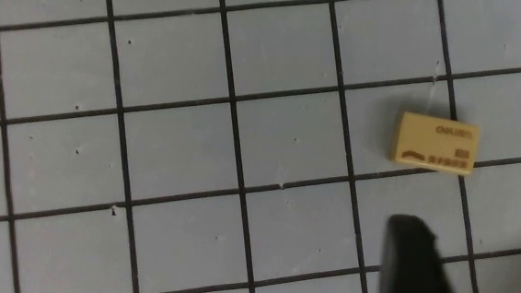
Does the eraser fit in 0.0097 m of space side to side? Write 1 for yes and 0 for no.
0

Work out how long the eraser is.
0.034 m

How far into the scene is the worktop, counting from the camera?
0.238 m

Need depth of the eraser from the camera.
0.230 m

